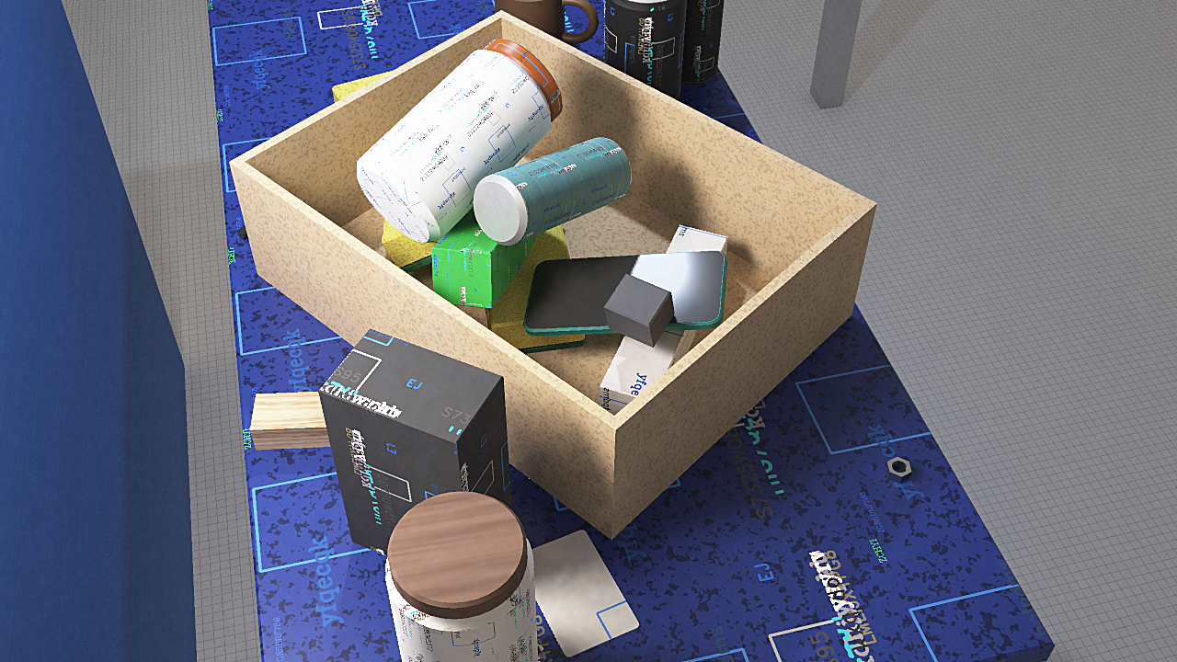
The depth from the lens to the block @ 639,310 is eighty-nine centimetres.
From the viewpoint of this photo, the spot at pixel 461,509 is sixty-nine centimetres away.
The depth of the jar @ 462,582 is sixty-six centimetres.
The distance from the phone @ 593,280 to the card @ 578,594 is twenty-five centimetres.
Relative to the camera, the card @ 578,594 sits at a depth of eighty-three centimetres.
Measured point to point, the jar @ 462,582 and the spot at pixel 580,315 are thirty-two centimetres apart.
